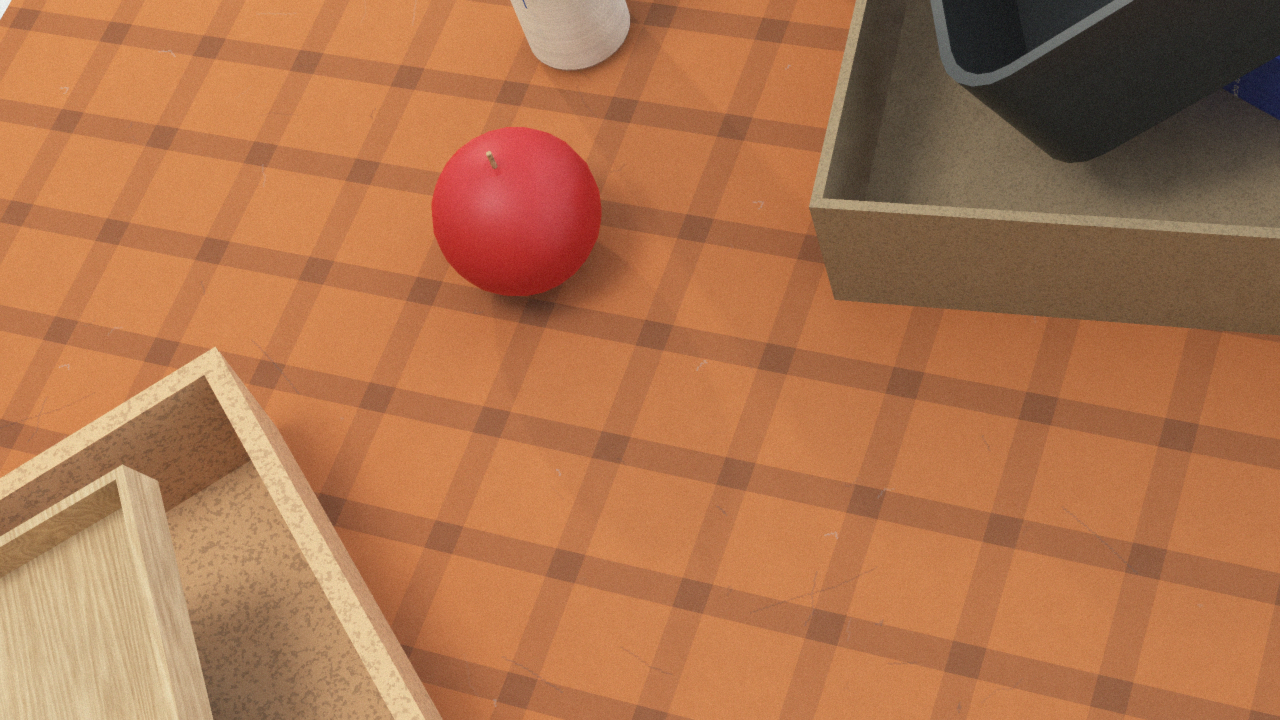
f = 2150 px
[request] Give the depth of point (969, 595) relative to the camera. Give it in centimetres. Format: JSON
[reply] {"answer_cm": 89.1}
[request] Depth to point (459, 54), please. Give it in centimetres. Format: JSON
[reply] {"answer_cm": 110.5}
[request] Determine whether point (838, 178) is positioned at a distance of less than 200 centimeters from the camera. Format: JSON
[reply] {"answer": true}
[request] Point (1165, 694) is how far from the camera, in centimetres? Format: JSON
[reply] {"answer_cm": 85.1}
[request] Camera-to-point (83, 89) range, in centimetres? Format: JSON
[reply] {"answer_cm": 115.2}
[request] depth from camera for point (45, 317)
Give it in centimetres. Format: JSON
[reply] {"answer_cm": 107.7}
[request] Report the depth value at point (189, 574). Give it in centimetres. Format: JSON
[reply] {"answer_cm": 97.8}
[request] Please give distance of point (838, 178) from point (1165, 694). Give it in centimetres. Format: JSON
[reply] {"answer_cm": 26.1}
